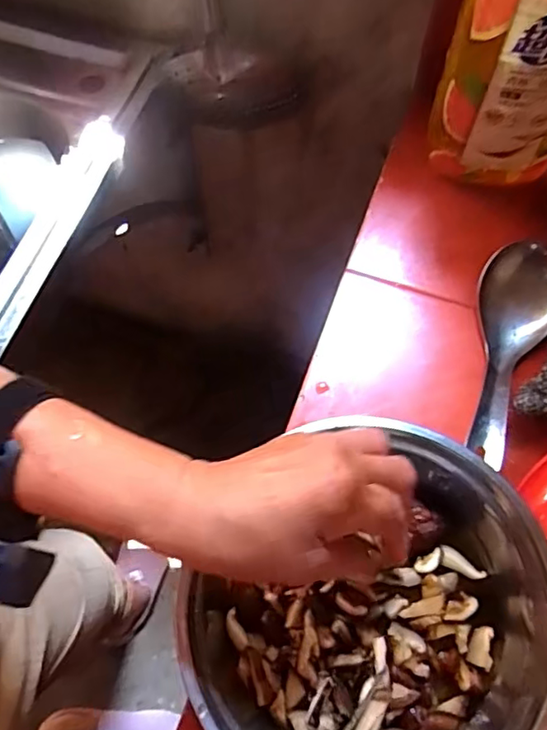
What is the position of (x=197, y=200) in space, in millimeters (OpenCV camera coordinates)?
(-105, -228, 851)

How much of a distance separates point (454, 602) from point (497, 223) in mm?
330

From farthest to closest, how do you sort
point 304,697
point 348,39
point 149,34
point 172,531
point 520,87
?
point 149,34, point 348,39, point 520,87, point 304,697, point 172,531

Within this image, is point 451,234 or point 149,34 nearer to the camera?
point 451,234

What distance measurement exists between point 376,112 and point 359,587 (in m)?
0.492

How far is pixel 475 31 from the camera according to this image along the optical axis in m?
0.413

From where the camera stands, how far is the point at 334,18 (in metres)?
0.556

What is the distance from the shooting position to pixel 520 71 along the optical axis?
422 millimetres

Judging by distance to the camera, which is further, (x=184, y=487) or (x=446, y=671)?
(x=446, y=671)

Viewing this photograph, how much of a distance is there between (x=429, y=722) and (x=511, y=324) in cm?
28.5

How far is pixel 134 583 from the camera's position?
1049mm

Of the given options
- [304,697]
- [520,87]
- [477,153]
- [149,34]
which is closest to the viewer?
[304,697]

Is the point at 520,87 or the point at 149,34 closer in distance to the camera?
the point at 520,87

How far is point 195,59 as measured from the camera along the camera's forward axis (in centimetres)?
56.5

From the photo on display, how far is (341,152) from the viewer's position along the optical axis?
70.1 cm

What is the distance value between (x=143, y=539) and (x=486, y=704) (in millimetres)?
238

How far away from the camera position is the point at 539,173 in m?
0.519

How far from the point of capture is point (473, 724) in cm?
34.5

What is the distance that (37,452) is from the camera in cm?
28.5

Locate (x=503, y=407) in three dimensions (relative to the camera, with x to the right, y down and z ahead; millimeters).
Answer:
(167, 33, 424)

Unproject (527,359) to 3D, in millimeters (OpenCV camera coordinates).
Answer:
(199, -3, 458)

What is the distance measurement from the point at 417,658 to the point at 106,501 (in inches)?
8.77

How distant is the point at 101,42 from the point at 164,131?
10.4 cm
